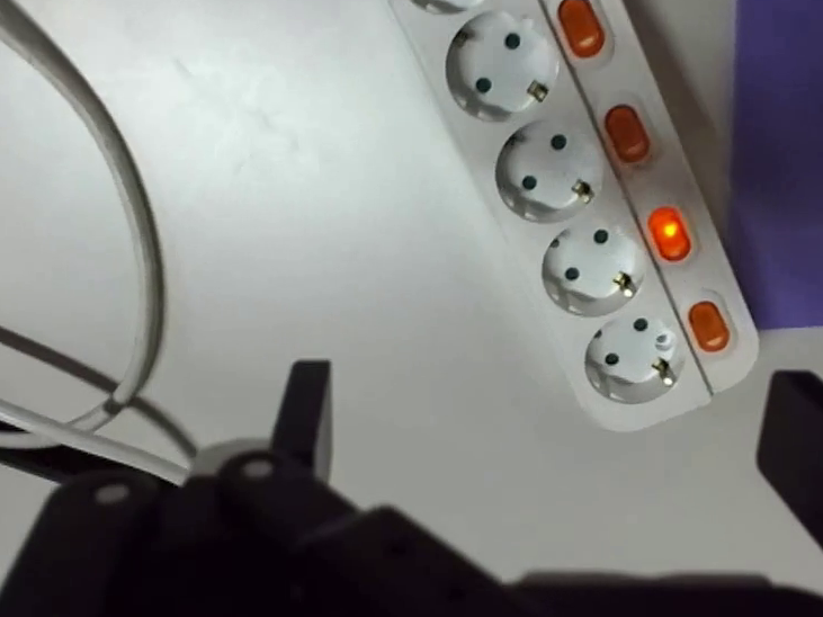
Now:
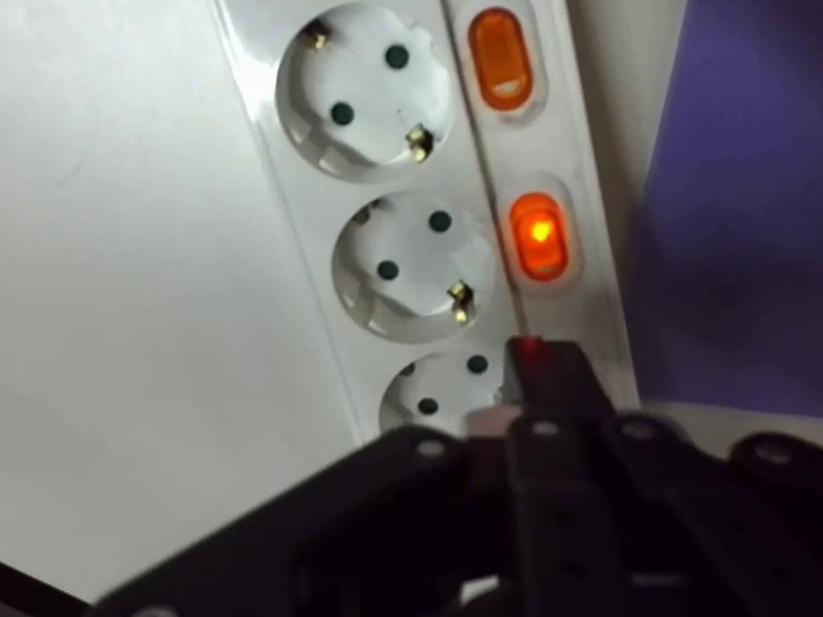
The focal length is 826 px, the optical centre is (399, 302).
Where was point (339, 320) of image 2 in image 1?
[551, 309]
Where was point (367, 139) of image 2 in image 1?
[547, 194]
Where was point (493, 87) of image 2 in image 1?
[624, 149]
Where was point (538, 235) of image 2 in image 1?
[669, 233]
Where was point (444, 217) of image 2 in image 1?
[603, 233]
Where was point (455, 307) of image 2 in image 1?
[621, 289]
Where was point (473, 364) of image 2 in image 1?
[637, 325]
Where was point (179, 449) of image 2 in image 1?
[441, 425]
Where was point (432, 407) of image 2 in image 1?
[615, 359]
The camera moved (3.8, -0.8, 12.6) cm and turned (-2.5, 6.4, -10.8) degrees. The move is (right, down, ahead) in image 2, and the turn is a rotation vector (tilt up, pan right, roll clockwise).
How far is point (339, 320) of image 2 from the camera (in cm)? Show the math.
Match in image 1: (551, 309)
Lens distortion: small
Corrected for the turn = (551, 309) rotated by (2.5, -6.4, 10.8) degrees = (457, 293)
Shift in x = 457 - 339 = 118 px
Pixels from centre = 457 - 399 = 58 px
Depth = (focal length · move right - pixels from centre · move ahead) / shift = (826 · 3.8 - 58 · 12.6) / 118 = (3138.8 - 730.8) / 118 = 2408 / 118 = 20.4 cm
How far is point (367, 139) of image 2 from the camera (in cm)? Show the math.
Match in image 1: (547, 194)
Lens distortion: small
Corrected for the turn = (547, 194) rotated by (2.5, -6.4, 10.8) degrees = (475, 180)
Shift in x = 475 - 367 = 108 px
Pixels from centre = 475 - 399 = 76 px
Depth = (focal length · move right - pixels from centre · move ahead) / shift = (826 · 3.8 - 76 · 12.6) / 108 = (3138.8 - 957.6) / 108 = 2181.2 / 108 = 20.2 cm
